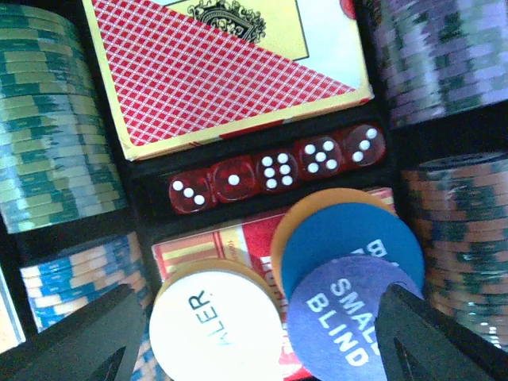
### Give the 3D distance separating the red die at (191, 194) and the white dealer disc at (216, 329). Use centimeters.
5.1 cm.

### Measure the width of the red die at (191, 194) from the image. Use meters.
0.016 m.

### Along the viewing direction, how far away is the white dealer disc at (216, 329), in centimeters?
11.2 cm.

